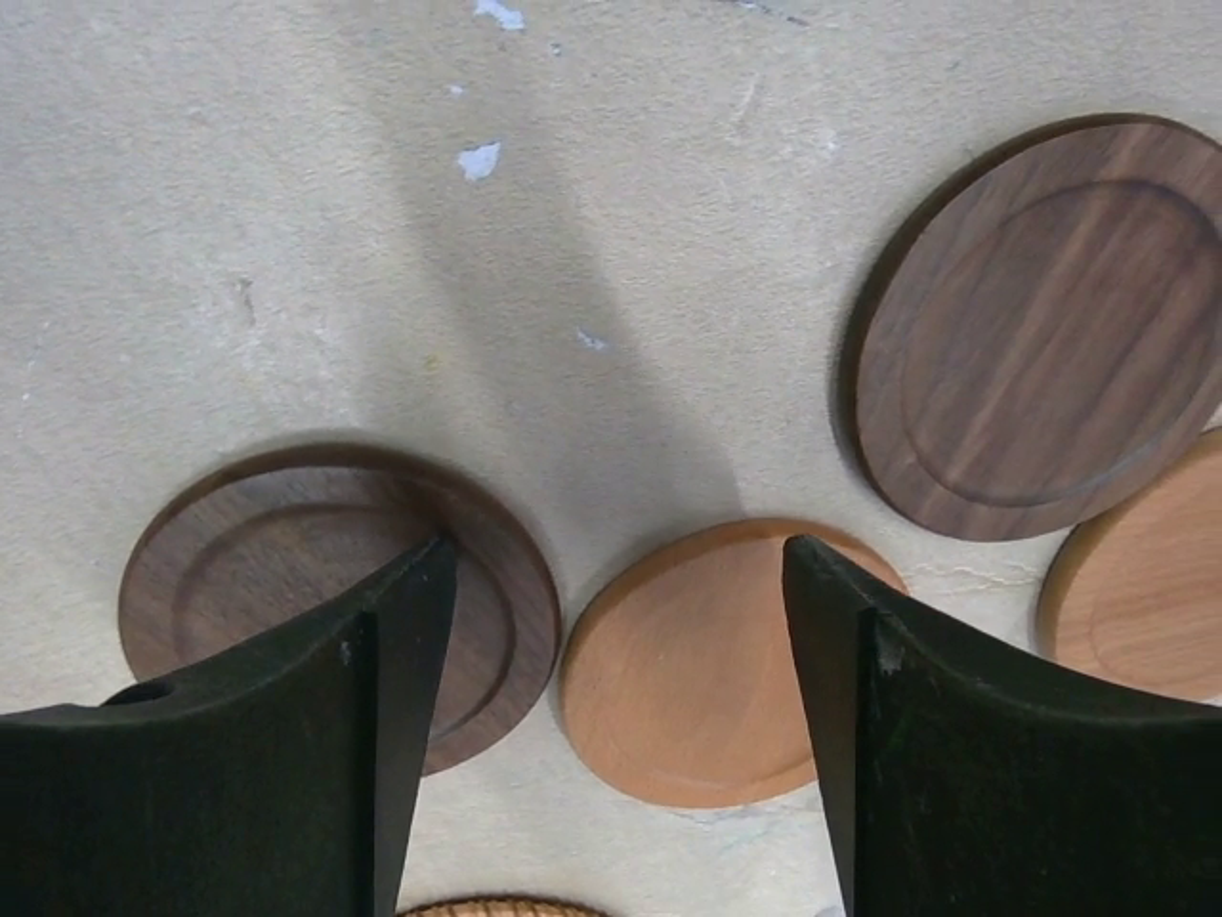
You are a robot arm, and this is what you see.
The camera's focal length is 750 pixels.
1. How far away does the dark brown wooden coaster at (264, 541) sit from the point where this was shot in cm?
14.6
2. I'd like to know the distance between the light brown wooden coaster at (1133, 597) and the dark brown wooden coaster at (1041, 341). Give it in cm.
8.4
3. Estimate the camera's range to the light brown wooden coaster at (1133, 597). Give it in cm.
18.9
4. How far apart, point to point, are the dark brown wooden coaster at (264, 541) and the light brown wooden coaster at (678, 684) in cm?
9.8
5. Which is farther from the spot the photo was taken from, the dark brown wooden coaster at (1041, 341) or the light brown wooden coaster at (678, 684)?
light brown wooden coaster
